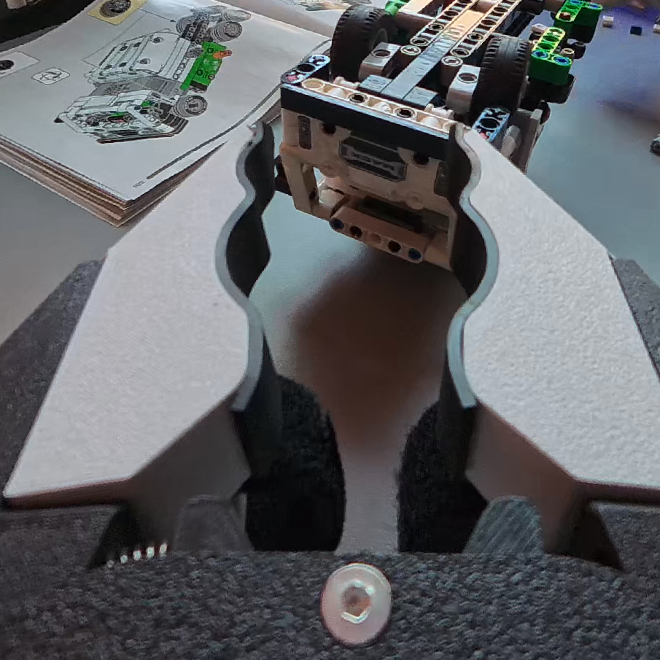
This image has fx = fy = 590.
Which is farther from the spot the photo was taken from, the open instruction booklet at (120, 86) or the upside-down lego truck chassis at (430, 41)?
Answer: The open instruction booklet.
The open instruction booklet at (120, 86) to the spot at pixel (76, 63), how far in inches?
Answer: 1.6 in.
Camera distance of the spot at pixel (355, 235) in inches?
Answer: 8.2 in.
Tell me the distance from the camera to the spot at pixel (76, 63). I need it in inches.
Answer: 13.2 in.
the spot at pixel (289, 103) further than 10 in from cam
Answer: No.
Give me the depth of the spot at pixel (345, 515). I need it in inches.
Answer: 7.4 in.
